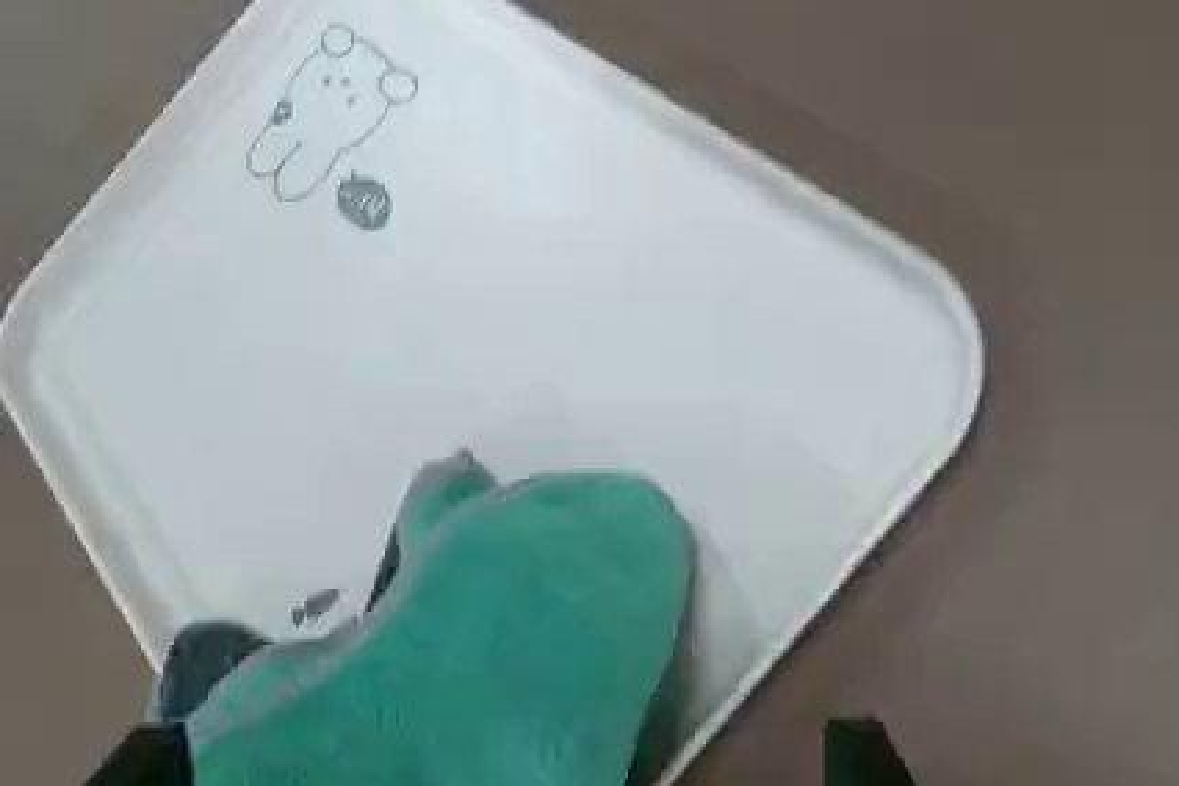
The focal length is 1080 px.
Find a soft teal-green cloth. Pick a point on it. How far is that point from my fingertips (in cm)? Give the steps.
Where the fingertips would meet: at (517, 726), depth ≈ 15.6 cm
Soft teal-green cloth: at (416, 776), depth ≈ 19.7 cm
Ahead = object depth - fingertip depth = 19.7 - 15.6 = 4.1 cm
Right of the fingertips ≈ -2.1 cm
Down from the fingertips ≈ 2.4 cm
Total distance = √(ahead² + right² + down²) = √(4.1² + (-2.1)² + 2.4²) = 5.2 cm
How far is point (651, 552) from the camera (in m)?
0.243
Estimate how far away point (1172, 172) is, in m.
0.243
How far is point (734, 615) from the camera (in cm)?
24.7
